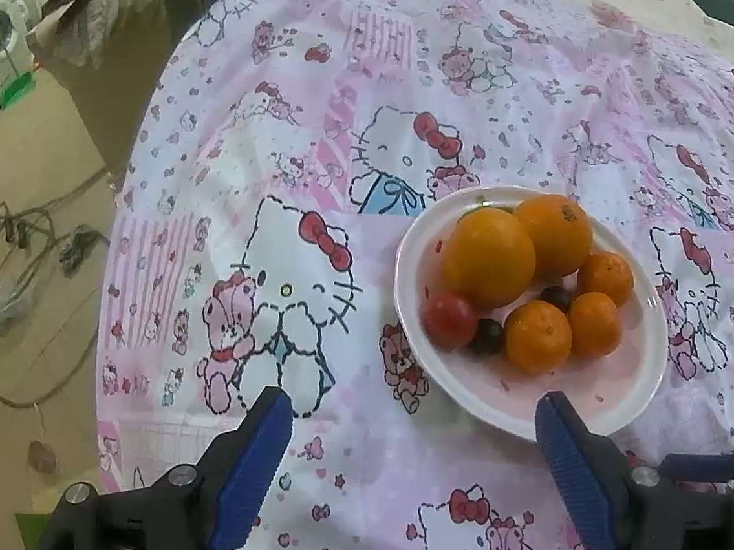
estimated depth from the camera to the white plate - 23 centimetres
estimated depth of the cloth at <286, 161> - 27 centimetres
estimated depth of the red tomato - 22 centimetres
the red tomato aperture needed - 3 centimetres
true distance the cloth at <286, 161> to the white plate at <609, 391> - 27 centimetres
